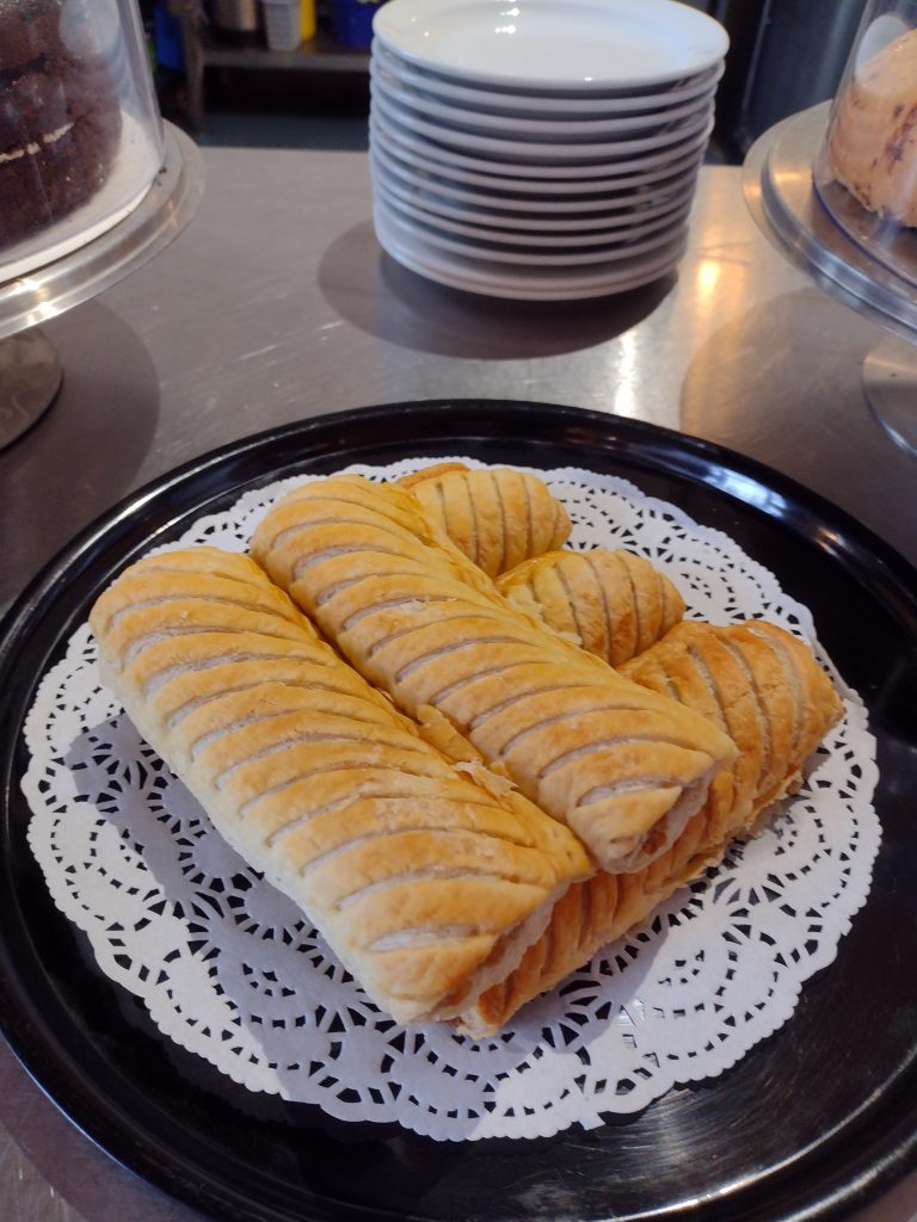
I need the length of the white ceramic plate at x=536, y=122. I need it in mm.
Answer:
152
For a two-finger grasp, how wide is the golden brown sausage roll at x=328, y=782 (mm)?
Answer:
62
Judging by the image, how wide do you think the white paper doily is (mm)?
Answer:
259
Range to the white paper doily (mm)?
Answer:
422
